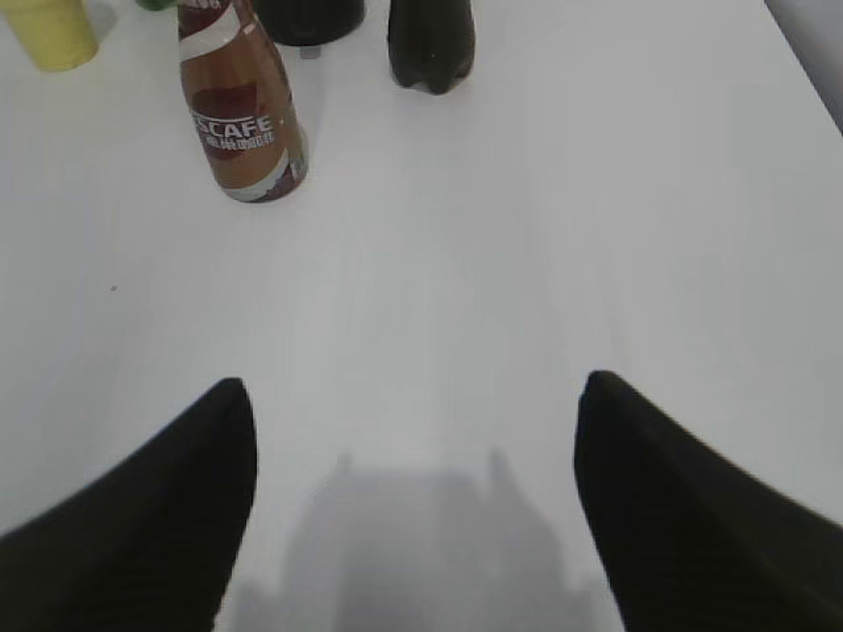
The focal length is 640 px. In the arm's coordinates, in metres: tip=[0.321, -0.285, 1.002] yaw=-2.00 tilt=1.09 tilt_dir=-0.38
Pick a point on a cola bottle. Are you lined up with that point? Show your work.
Cola bottle: pixel (294, 23)
Spot straight below the gripper: (446, 609)
Gap right in the image ≈ -0.091 m
Gap up in the image ≈ 0.371 m
Image right, in the arm's axes = (cos(yaw), sin(yaw)) = (cos(-2.00), sin(-2.00)) = (-0.416, -0.909)
Image up, in the arm's axes = (-sin(yaw), cos(yaw)) = (0.909, -0.416)
Move = gap right * image right + gap up * image up = -0.091 * (-0.416, -0.909) + 0.371 * (0.909, -0.416) = (0.375, -0.072) m
Target = tip + move = (0.321, -0.285) + (0.375, -0.072) = (0.696, -0.357) m
Distance to move = sqrt(0.375^2 + (-0.072)^2) = 0.382 m
Lined up (within 0.02 m)? 0.382 >= 0.02, so no
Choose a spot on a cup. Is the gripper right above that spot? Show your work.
Cup: pixel (50, 26)
Spot straight below the gripper: (446, 609)
Gap right in the image ≈ -0.247 m
Gap up in the image ≈ 0.353 m
Image right, in the arm's axes = (cos(yaw), sin(yaw)) = (cos(-2.00), sin(-2.00)) = (-0.416, -0.909)
Image up, in the arm's axes = (-sin(yaw), cos(yaw)) = (0.909, -0.416)
Move = gap right * image right + gap up * image up = -0.247 * (-0.416, -0.909) + 0.353 * (0.909, -0.416) = (0.424, 0.078) m
Target = tip + move = (0.321, -0.285) + (0.424, 0.078) = (0.745, -0.207) m
Distance to move = sqrt(0.424^2 + 0.078^2) = 0.431 m
Lined up (within 0.02 m)? 0.431 >= 0.02, so no
